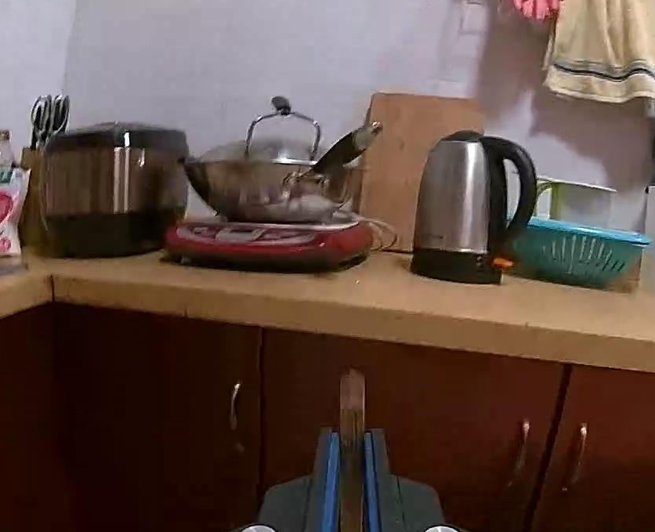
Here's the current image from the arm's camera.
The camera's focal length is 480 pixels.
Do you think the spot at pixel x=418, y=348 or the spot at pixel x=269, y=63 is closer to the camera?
The spot at pixel x=418, y=348 is closer to the camera.

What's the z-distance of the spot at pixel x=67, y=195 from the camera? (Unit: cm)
74.4 cm.

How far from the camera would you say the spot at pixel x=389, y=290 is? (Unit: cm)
The spot at pixel x=389, y=290 sits about 62.7 cm away.

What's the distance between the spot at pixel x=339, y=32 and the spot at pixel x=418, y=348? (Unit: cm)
Somewhere around 84.5 cm.

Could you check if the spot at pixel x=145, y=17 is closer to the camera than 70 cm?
nope

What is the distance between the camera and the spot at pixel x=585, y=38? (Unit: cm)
The depth is 85.6 cm.

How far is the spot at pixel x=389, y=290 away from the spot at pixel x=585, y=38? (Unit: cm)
I get 74.9 cm.

